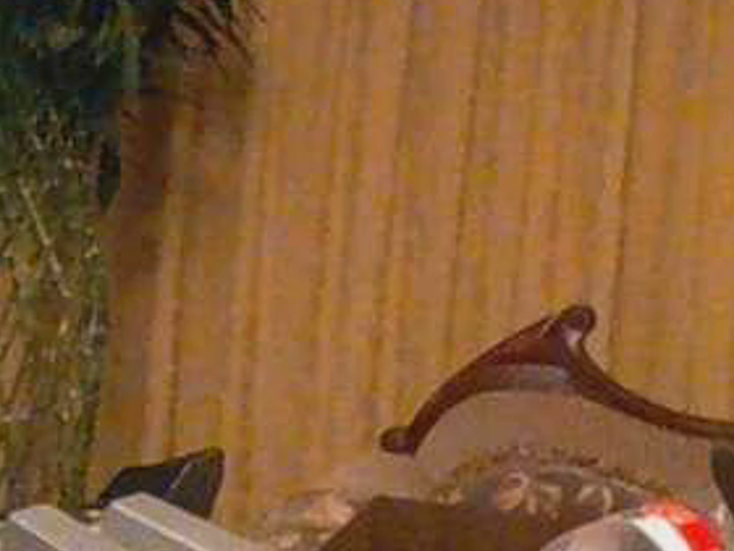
What's the distance from my viewpoint to point (567, 148)?
A. 4.51 m
B. 2.36 m
=> B
In the actual world, point (119, 326) is how far from point (268, 114)?
A. 0.64 m
B. 1.08 m
=> A
camera to point (591, 200) distance pls
A. 2.35 m
B. 1.43 m
=> A
From the camera, how far is point (119, 326)?
A. 1.73 m
B. 3.87 m
C. 2.59 m
=> C
Please report the distance between the lens and point (462, 61).
A. 2.40 m
B. 7.46 m
C. 4.24 m
=> A
Does point (268, 114) lie beyond 5.5 m of the camera?
A. Yes
B. No
=> B
Tell me whether point (24, 415) is closer to the camera than point (462, 66).
A. Yes
B. No
=> A
Estimate the true distance between point (24, 415) and point (462, 66).
A. 0.82 m
B. 1.22 m
=> B
